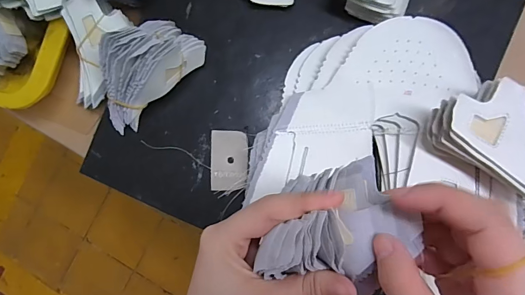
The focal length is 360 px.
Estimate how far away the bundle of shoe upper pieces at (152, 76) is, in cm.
29.7
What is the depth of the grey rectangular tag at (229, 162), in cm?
31.2
